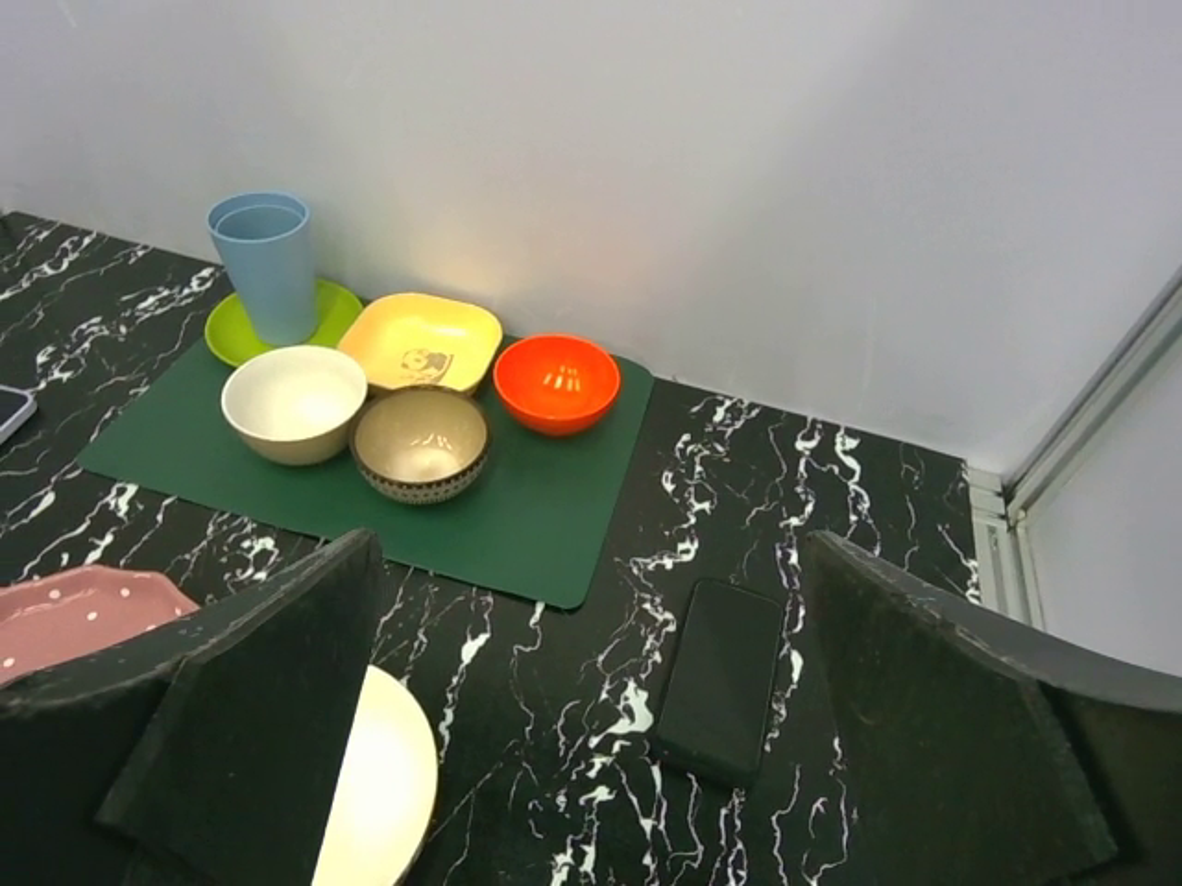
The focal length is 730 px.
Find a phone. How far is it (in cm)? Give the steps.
Position in the image: (711, 718)
Opposite edges: (671, 669), (769, 695)
Apparent span = sqrt((769 - 671)^2 + (695 - 669)^2) = 101 px
Actual span: about 7.2 cm
Depth = focal length * actual span / apparent span = 730 * 7.2 / 101 = 52.0 cm
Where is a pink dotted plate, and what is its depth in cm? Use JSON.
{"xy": [63, 617], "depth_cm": 50.1}
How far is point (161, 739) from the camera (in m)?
0.075
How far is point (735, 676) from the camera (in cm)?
52.4
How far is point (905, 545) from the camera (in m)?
0.635
